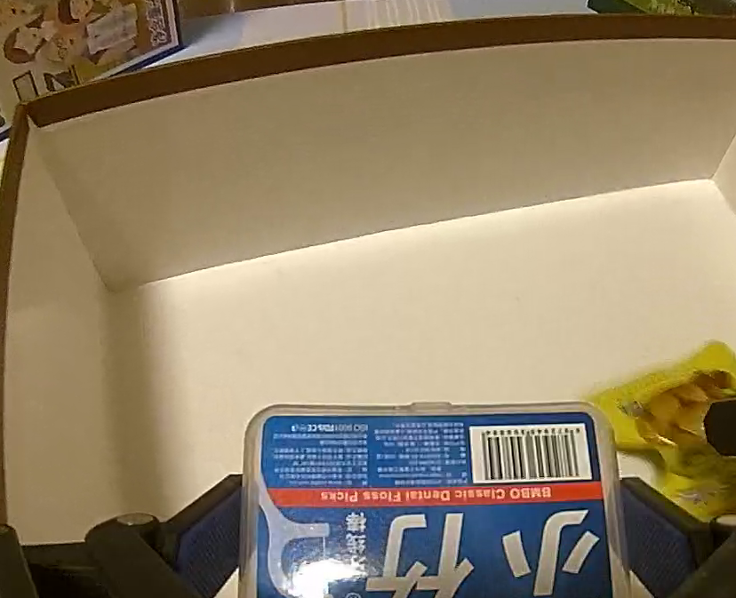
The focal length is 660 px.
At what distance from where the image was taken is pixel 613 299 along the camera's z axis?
0.302 m

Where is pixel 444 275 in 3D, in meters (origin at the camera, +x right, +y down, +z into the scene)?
(0.035, -0.011, 0.307)

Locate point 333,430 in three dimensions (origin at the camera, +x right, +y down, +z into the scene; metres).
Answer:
(-0.007, 0.026, 0.129)

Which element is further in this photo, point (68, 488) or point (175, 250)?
point (175, 250)

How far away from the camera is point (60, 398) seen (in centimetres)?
19.9

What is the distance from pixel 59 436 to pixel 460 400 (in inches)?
6.28

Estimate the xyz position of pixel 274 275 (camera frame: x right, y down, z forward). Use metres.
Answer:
(-0.044, -0.011, 0.306)

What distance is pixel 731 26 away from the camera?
25.3 cm

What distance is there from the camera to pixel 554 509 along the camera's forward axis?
0.392 feet

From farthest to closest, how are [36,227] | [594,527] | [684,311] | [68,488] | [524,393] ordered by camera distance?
[684,311] → [524,393] → [36,227] → [68,488] → [594,527]

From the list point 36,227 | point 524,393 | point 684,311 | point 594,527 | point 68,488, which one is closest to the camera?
point 594,527

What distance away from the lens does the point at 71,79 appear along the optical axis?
36.9cm

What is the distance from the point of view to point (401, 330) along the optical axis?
11.47 inches

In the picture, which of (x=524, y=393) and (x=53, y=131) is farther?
(x=524, y=393)

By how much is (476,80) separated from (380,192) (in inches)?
2.69

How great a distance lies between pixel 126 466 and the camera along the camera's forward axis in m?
0.247

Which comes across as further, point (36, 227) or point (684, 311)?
point (684, 311)

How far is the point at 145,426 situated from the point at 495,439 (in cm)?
18.3

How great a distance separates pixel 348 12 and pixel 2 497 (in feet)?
1.289

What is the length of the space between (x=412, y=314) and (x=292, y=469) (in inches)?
6.94

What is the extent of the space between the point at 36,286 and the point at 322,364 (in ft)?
0.415

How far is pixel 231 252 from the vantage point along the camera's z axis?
303 mm

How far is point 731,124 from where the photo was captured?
0.309 meters
